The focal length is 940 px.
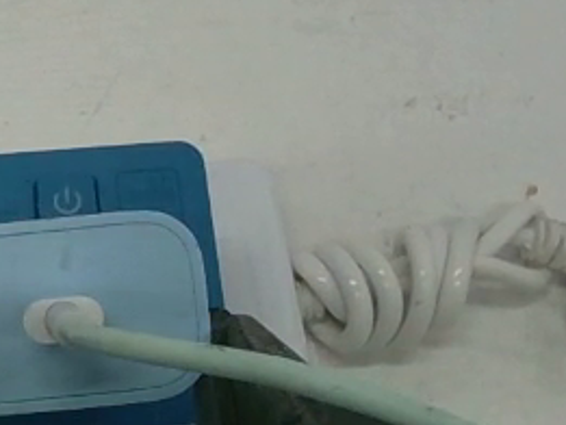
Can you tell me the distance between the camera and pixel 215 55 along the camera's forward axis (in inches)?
12.31

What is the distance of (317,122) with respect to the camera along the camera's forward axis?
12.25 inches

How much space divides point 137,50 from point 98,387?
194 millimetres

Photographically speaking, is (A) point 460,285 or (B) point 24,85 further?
(B) point 24,85

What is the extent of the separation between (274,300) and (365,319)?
2.4 cm

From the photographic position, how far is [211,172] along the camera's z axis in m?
0.28

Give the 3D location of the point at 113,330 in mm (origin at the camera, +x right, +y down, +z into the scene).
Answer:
(-23, 16, 125)

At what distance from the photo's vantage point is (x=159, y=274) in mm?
133

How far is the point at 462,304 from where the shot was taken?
0.27m

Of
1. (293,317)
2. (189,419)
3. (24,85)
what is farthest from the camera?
(24,85)

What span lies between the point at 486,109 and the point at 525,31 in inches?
1.39

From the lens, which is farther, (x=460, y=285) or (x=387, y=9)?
(x=387, y=9)

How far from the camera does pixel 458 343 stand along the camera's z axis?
0.29 m

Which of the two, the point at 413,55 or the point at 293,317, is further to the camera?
the point at 413,55

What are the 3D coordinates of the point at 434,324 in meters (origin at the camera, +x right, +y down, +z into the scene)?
(0.040, 0.031, 0.275)

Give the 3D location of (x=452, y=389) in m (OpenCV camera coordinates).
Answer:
(0.047, 0.051, 0.287)

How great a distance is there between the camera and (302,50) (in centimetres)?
32.0

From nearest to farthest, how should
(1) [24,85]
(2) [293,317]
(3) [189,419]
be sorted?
(3) [189,419], (2) [293,317], (1) [24,85]

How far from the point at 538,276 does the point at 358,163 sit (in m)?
0.06

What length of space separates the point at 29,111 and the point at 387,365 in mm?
133

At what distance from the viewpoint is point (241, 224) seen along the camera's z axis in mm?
272

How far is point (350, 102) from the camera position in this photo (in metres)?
0.32
